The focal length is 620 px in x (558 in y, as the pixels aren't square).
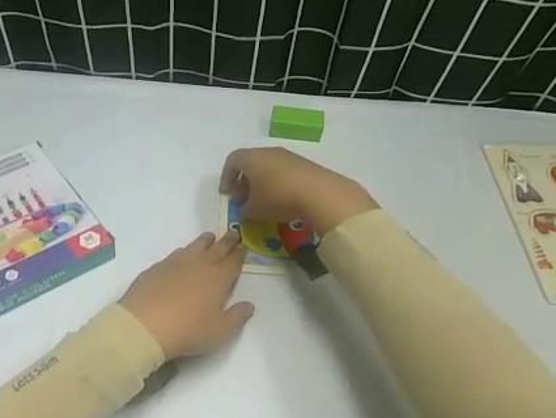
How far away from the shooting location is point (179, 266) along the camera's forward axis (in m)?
0.53

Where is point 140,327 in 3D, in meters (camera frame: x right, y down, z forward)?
(-0.103, 0.098, 0.464)

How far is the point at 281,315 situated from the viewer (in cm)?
59.3

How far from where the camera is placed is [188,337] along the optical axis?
0.49 meters

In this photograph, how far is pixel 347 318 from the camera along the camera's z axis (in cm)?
59.3

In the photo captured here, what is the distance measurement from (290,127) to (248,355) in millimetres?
296

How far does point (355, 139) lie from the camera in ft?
2.48

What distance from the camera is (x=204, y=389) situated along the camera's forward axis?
54.2 centimetres

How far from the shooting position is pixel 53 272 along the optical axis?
0.56m

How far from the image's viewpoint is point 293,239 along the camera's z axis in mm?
620

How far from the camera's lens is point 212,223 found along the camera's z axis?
2.119 ft

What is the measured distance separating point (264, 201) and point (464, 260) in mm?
237

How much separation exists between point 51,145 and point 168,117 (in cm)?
13.7

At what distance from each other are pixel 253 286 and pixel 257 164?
0.13 meters

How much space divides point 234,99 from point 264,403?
389mm

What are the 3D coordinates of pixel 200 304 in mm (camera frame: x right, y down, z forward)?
(-64, 86, 514)

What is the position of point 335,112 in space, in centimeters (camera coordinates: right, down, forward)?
(7.1, -13.5, 78.6)
